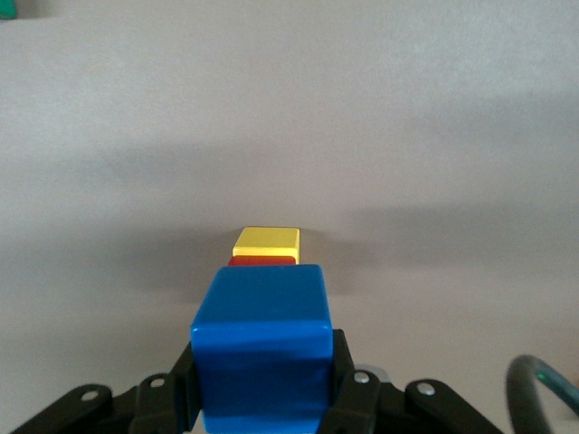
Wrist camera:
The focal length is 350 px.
For the spot at column 373, row 192 and the blue block at column 261, row 348, which is farther from the camera? Answer: spot at column 373, row 192
Tell me how far into the scene the spot at column 40, row 85 sits, measured from the camera. I need it in centimeters. Digits only. Answer: 28.3
Looking at this photo, what's the depth of the spot at column 80, row 79? I need it in centimeters. Digits only. Answer: 27.9
Depth of the spot at column 442, row 343 from the viewer? I need it in centimeters. Digits only. Answer: 33.7
From the camera, how far is the spot at column 376, row 137? I need it in centimeters. Digits only. Answer: 28.2
what depth is the spot at column 243, row 141 at
I need it in centimeters. Digits only. Answer: 28.8
